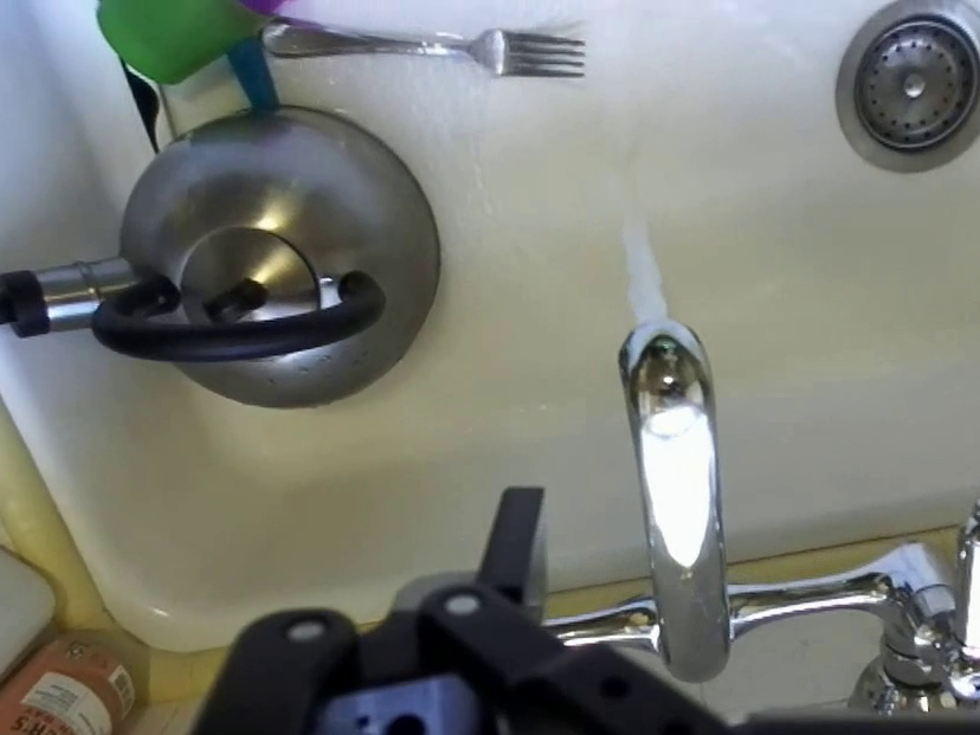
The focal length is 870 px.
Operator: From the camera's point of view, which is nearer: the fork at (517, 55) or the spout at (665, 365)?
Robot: spout
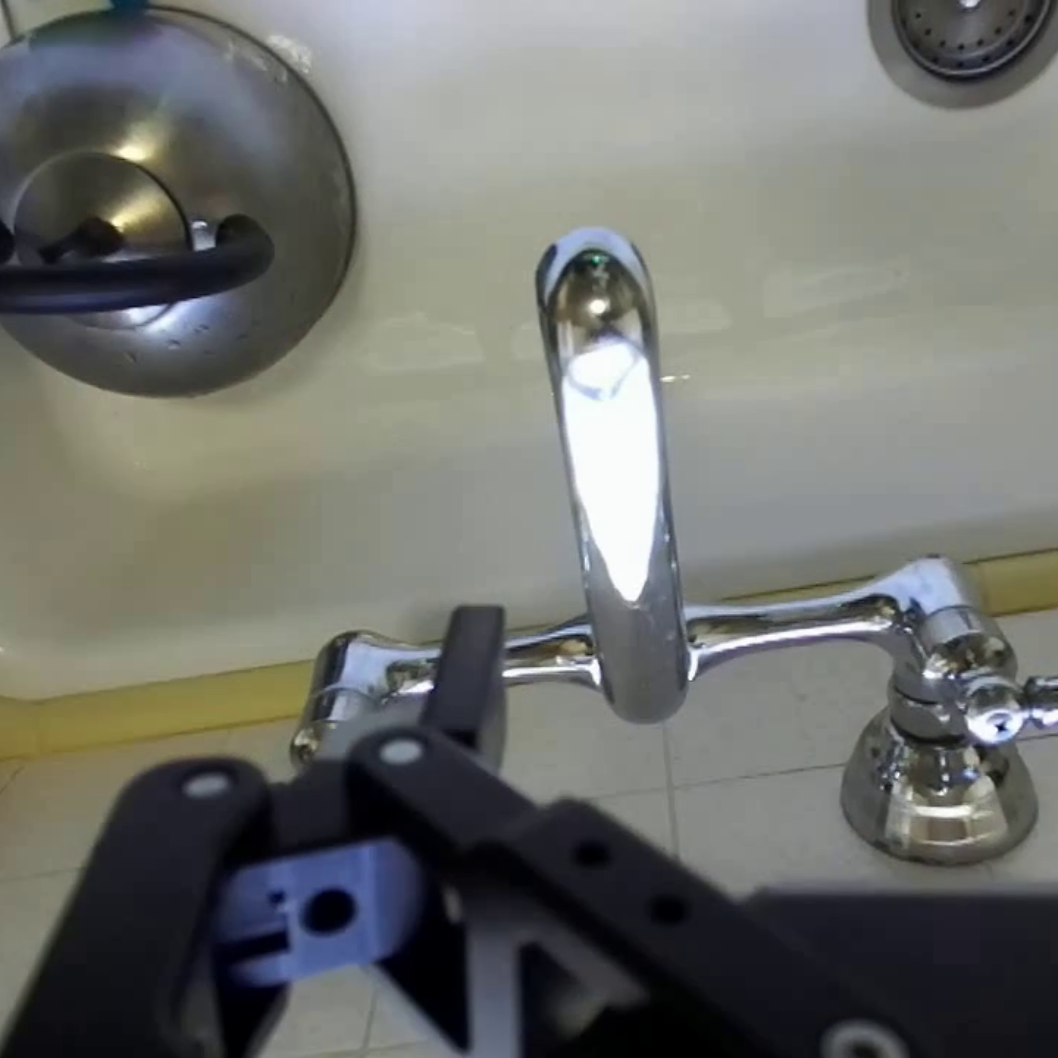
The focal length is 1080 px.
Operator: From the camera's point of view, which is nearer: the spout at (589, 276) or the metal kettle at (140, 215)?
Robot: spout
